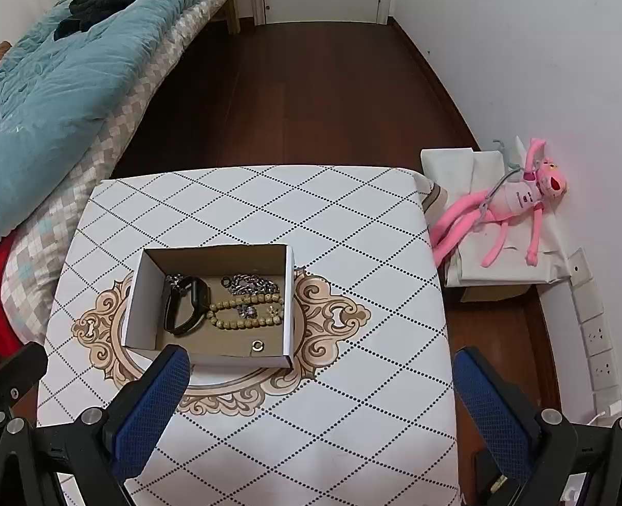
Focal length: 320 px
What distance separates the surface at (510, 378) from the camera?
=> 69.5 cm
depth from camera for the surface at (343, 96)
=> 127.6 cm
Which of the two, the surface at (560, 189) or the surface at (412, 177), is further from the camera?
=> the surface at (560, 189)
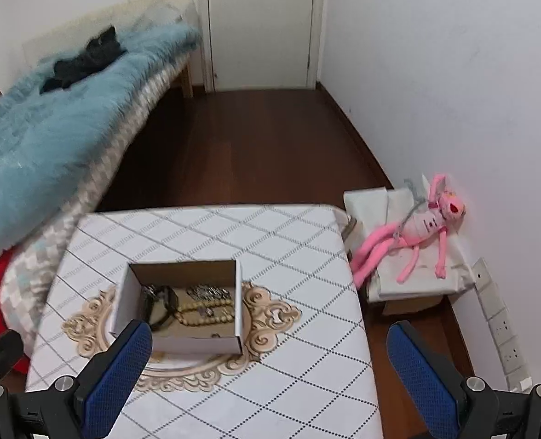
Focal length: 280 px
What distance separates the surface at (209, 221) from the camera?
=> 53.8 cm
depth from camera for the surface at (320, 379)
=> 33.7 cm
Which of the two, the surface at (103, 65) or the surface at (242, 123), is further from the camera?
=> the surface at (242, 123)
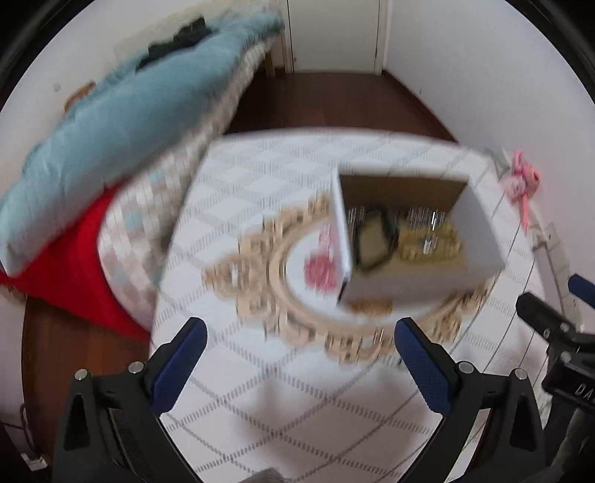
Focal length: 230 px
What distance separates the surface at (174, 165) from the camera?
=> 33.4 cm
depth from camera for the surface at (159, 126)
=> 29.1 cm
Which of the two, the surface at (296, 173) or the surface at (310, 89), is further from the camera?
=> the surface at (310, 89)
